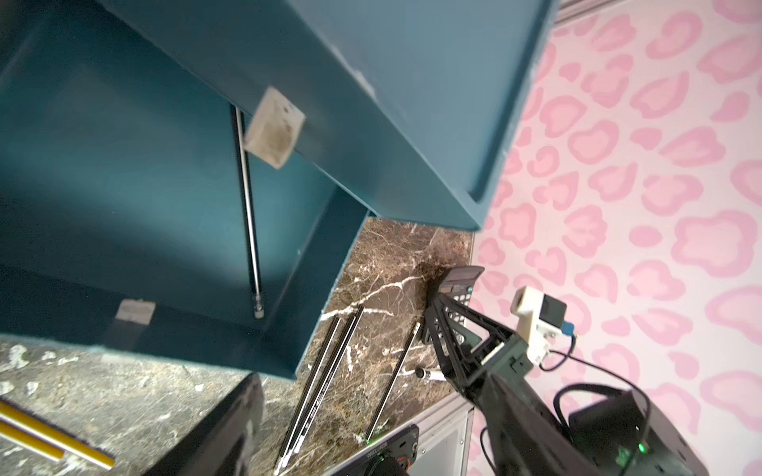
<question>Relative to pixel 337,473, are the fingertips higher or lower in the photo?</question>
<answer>higher</answer>
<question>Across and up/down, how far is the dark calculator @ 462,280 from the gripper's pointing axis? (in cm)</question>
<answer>right 16.4 cm / down 19.6 cm</answer>
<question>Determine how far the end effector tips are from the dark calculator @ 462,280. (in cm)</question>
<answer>42.4 cm</answer>
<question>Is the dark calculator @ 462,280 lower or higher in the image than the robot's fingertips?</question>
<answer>higher</answer>
